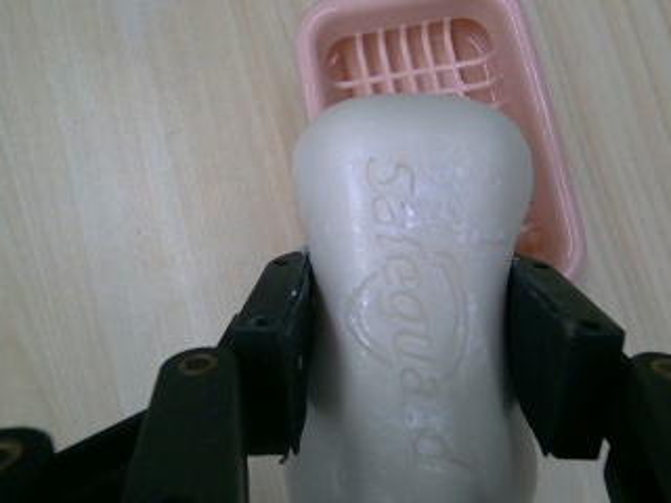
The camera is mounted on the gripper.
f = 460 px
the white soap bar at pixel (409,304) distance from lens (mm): 69
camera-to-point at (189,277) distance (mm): 185
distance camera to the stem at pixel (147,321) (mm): No stem in this image
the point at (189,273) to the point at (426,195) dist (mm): 137
